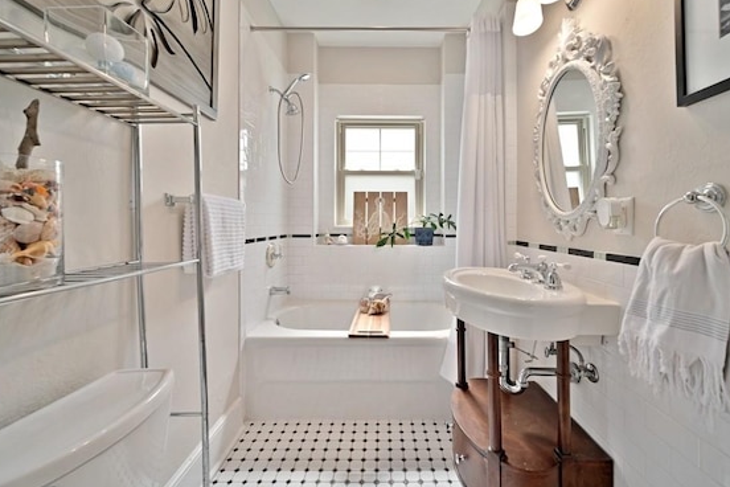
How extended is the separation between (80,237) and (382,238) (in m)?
2.15

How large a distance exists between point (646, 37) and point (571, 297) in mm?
858

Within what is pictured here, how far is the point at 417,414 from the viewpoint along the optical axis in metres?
2.08

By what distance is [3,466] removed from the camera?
623mm

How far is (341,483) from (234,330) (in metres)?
0.96

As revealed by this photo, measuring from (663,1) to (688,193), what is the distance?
0.61 metres

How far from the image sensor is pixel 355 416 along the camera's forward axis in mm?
2102

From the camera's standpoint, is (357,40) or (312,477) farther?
(357,40)

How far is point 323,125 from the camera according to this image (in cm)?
311

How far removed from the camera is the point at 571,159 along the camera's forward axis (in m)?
1.48

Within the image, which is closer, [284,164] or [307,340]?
[307,340]

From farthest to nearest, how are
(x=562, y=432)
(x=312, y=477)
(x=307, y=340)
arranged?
(x=307, y=340), (x=312, y=477), (x=562, y=432)

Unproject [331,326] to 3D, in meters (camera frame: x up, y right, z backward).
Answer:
(-0.67, -0.26, -2.82)

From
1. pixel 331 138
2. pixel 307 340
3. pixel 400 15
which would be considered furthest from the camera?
pixel 331 138

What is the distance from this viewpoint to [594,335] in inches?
47.1

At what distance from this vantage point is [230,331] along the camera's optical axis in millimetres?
1945

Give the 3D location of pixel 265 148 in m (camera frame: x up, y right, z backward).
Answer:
(0.67, -0.69, -2.47)

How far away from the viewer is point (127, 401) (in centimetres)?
87

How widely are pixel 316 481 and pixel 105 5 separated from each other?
77.1 inches

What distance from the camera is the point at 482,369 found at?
6.41 ft

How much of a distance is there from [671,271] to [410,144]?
101 inches

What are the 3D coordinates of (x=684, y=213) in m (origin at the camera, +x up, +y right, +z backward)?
(0.08, 0.89, -0.91)

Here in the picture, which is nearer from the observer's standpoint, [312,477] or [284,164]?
[312,477]
